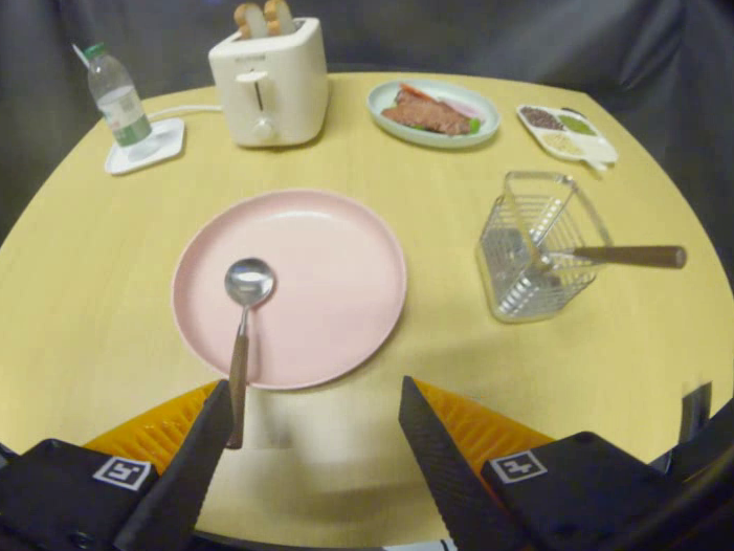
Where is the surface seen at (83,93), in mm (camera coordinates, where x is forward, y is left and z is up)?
(551, 750, 559)

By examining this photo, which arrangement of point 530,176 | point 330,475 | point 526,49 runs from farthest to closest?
1. point 526,49
2. point 530,176
3. point 330,475

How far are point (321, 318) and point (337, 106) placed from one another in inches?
16.89

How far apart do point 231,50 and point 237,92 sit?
0.06m

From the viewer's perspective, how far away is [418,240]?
13.64 inches

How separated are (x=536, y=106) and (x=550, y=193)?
375mm

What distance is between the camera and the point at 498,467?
73 millimetres

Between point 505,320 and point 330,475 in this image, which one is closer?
point 330,475

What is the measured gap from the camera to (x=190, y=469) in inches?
3.10

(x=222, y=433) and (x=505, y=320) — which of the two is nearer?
(x=222, y=433)

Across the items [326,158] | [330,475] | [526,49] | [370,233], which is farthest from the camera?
[526,49]

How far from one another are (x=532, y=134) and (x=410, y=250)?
0.36 metres

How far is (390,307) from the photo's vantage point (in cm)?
28.1

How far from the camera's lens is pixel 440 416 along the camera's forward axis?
0.12 m

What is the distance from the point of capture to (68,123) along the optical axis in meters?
0.56

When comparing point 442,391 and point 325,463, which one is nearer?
point 442,391

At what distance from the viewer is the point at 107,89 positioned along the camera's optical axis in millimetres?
301

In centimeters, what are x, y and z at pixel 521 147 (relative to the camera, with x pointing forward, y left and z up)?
(45.3, -24.4, 21.6)

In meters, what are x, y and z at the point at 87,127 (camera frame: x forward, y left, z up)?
(0.626, 0.764, 0.466)

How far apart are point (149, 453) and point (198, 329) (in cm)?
20.5

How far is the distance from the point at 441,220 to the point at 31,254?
1.870ft

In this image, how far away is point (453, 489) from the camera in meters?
0.08

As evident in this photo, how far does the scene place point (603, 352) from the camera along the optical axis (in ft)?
0.88
